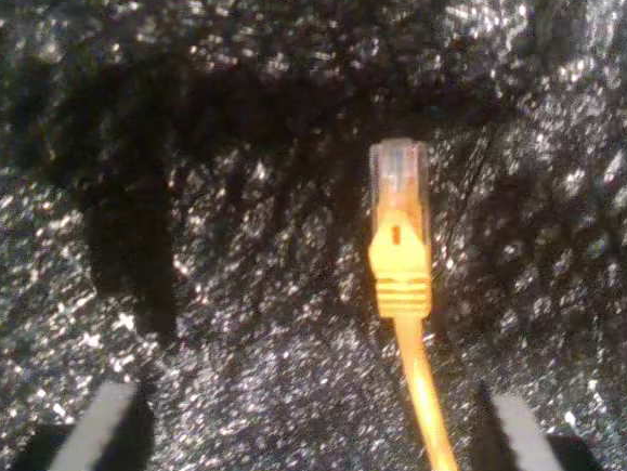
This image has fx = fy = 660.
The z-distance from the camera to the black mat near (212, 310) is 154 mm.
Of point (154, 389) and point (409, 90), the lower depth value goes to point (409, 90).
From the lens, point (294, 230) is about 147 mm away.
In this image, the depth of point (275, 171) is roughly 141 mm.
